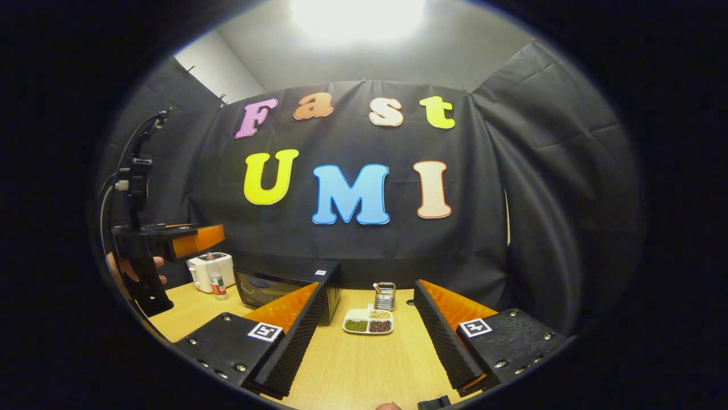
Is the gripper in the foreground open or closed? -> The gripper in the foreground is open.
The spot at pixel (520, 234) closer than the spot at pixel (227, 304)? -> No.
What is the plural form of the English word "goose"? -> Geese
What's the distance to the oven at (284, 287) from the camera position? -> 43.8 cm.
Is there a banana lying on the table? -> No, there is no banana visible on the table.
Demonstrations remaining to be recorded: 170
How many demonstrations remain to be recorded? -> 170 demonstrations
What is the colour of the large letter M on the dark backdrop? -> Blue
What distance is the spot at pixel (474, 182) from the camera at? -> 72.3 cm.
